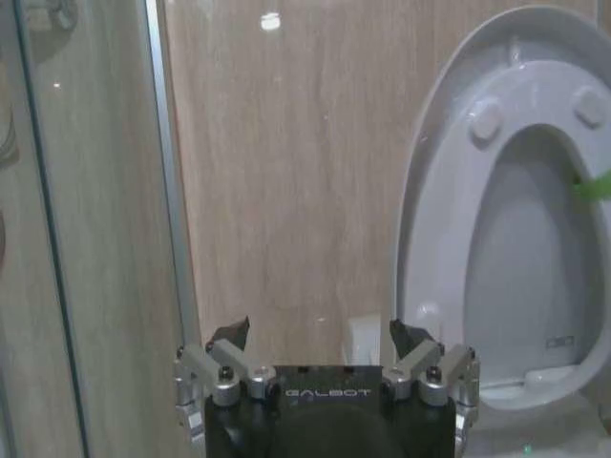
Prompt: Where along the depth axis is the spot at (171, 144), counting from the camera?
Response: 715 mm.

Prompt: What's the as-the-crow-flies distance from the spot at (380, 29) to the spot at (171, 144)?
Response: 538 mm.

Prompt: Which of these two is further from the camera: the spot at (380, 29), the spot at (100, 27)?
Response: The spot at (380, 29).

Prompt: what depth is the spot at (335, 62) at
Response: 747 mm.

Prompt: Which is further off, the spot at (346, 289) or the spot at (534, 371)?
Response: The spot at (346, 289).

Prompt: Can you tell how far the spot at (263, 142) is from the camera?
Response: 760 mm.

Prompt: Report the point-to-point distance between the spot at (263, 142) and the spot at (100, 27).
Response: 356 mm.

